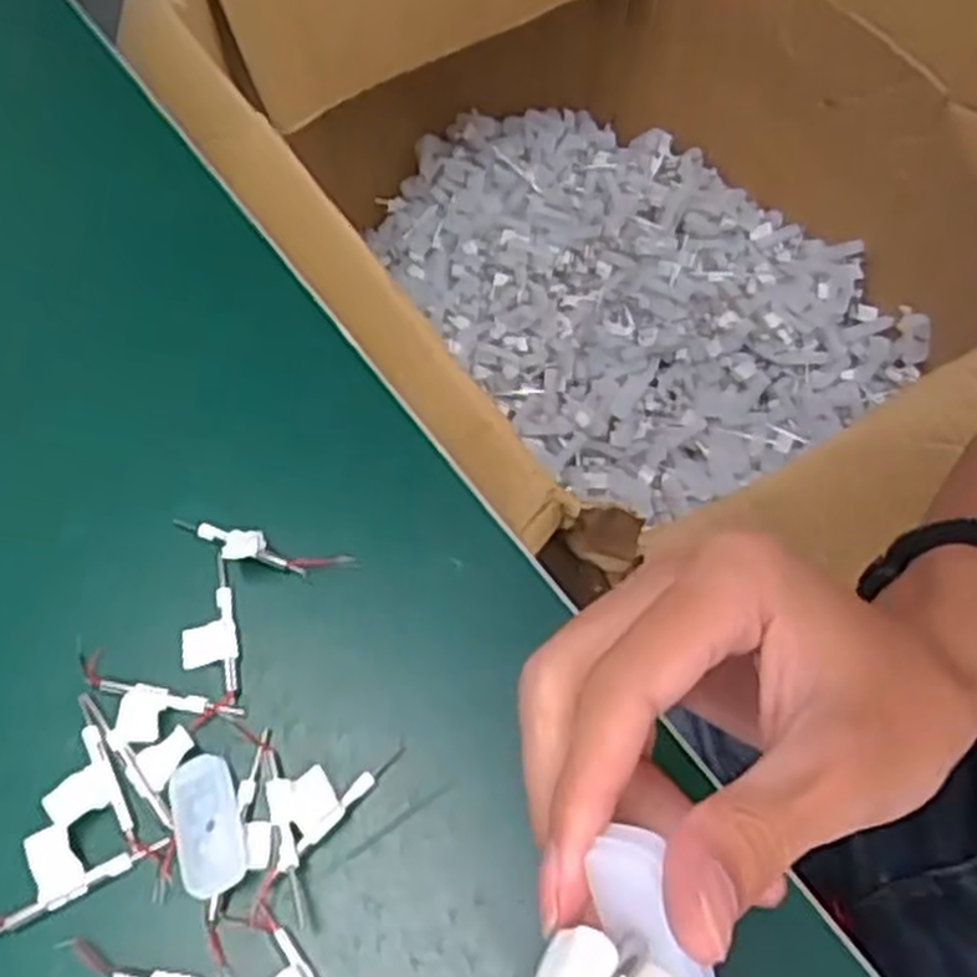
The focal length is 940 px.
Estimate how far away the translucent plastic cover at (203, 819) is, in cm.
30.9
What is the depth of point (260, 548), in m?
0.358
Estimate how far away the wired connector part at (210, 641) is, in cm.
34.7
